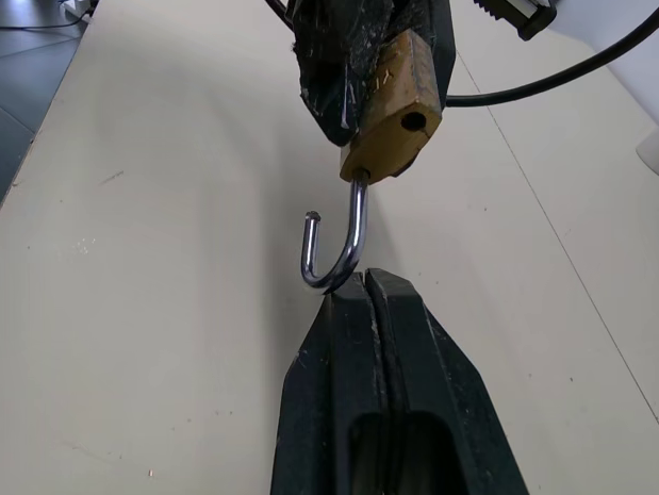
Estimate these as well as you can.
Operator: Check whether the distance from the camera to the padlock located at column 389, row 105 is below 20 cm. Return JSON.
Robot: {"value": true}
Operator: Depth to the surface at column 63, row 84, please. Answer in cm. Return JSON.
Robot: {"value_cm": 25.3}
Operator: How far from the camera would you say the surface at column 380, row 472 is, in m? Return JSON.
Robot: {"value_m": 0.062}
